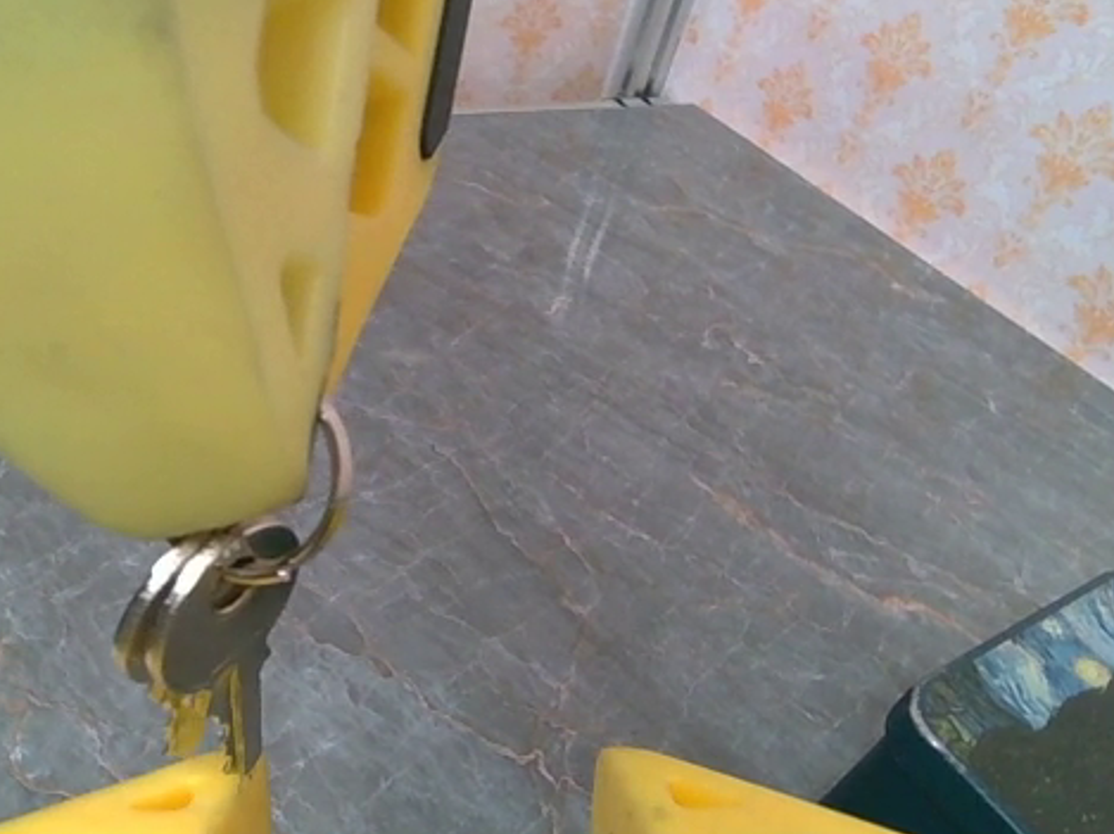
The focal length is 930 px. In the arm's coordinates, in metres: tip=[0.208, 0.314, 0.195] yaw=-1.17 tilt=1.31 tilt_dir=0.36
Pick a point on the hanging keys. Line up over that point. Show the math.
Hanging keys: pixel (214, 637)
Going straight down, the gripper lands: below the image
Error right in the image ~ -0.021 m
Error up in the image ~ -0.005 m, after correcting for the viewing angle (in raw pixels, the point is above the landing spot)
Image right, in the arm's axes = (cos(yaw), sin(yaw)) = (cos(-1.17), sin(-1.17)) = (0.390, -0.921)
Image up, in the arm's axes = (-sin(yaw), cos(yaw)) = (0.921, 0.390)
Move = error right * image right + error up * image up = -0.021 * (0.390, -0.921) + (-0.005) * (0.921, 0.390) = (-0.013, 0.017) m
New position = tip + move = (0.208, 0.314) + (-0.013, 0.017) = (0.195, 0.331) m
Length of the move = sqrt((-0.013)**2 + 0.017**2) = 0.021 m
Lined up to begin with (within 0.02 m)? 0.021 >= 0.02, so no
